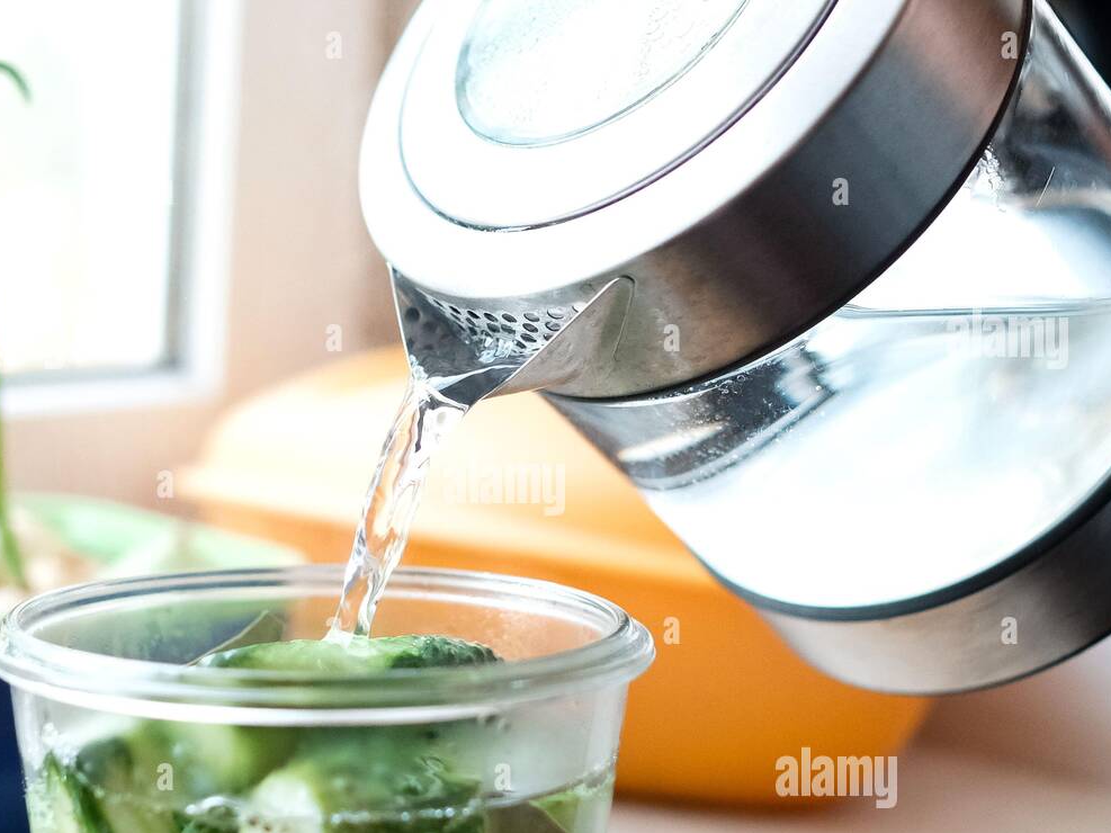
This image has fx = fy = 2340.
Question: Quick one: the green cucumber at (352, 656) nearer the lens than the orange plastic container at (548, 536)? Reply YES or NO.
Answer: YES.

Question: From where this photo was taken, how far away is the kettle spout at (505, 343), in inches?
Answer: 18.8

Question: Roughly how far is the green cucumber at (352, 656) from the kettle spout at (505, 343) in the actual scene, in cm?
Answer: 7.4

